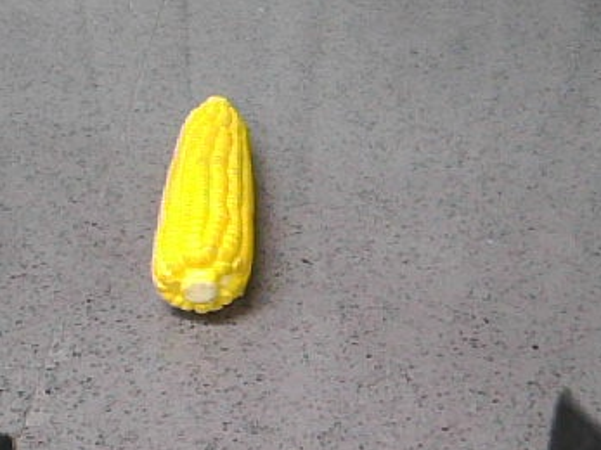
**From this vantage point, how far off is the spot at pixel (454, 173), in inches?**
21.2

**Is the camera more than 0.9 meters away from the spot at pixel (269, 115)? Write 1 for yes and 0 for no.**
0

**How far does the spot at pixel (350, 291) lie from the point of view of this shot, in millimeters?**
448

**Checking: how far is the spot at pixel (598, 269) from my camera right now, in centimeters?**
47.1

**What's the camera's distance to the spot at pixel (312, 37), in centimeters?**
67.6

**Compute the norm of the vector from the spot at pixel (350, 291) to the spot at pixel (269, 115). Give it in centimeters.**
17.9

